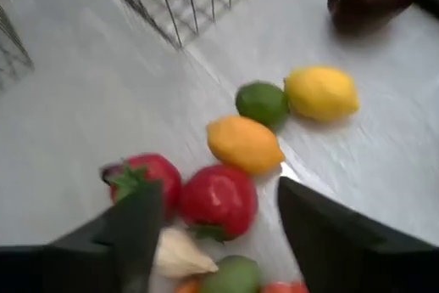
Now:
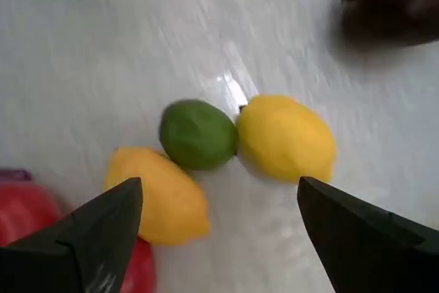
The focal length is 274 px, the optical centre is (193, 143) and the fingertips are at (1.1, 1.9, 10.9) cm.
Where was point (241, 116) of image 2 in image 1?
[287, 84]
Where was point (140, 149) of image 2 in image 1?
[227, 118]
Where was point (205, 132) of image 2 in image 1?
[267, 95]
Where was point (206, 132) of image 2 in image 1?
[268, 95]
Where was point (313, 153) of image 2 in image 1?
[340, 85]
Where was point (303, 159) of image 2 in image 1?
[335, 90]
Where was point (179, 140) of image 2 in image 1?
[253, 102]
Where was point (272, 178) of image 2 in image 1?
[318, 112]
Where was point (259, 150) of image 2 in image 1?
[305, 96]
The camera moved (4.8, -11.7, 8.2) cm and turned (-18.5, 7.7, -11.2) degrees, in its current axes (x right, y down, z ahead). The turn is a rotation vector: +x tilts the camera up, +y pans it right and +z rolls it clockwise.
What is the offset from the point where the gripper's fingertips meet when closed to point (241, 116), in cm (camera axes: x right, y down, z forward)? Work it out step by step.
Same point in image 1: (287, 84)
Lens distortion: small
With the camera's turn undone = (287, 84) rotated by (18.5, -7.7, 11.2) degrees = (275, 5)
Disparity in y = 5 - 116 = -111 px
Pixels from centre = 5 - 143 = -138 px
Depth = (focal length * move down - pixels from centre * move ahead) / disparity = (274 * (-11.7) - (-138) * 8.2) / (-111) = (-3205.8 - (-1131.6)) / (-111) = -2074.2 / (-111) = 18.7 cm
Right of the camera = (x - centre x) * depth / focal length = (241 - 193) * 18.7 / 274 = 3.3 cm
Down from the camera = (y - centre y) * depth / focal length = (116 - 143) * 18.7 / 274 = -1.8 cm
Offset = (right, down, depth) - fingertips = (3.3, -1.8, 18.7) - (1.1, 1.9, 10.9) = (2.2, -3.7, 7.8) cm
Between the fingers? no
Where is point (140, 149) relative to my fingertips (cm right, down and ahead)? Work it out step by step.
Same point in image 1: (227, 118)
Lens distortion: small
With the camera's turn undone = (227, 118) rotated by (18.5, -7.7, 11.2) degrees = (205, 28)
Disparity in y = 28 - 149 = -121 px
Pixels from centre = 28 - 143 = -115 px
Depth = (focal length * move down - pixels from centre * move ahead) / disparity = (274 * (-11.7) - (-115) * 8.2) / (-121) = (-3205.8 - (-943)) / (-121) = -2262.8 / (-121) = 18.7 cm
Right of the camera = (x - centre x) * depth / focal length = (140 - 193) * 18.7 / 274 = -3.6 cm
Down from the camera = (y - centre y) * depth / focal length = (149 - 143) * 18.7 / 274 = 0.4 cm
Offset = (right, down, depth) - fingertips = (-3.6, 0.4, 18.7) - (1.1, 1.9, 10.9) = (-4.7, -1.5, 7.8) cm
Between the fingers? no
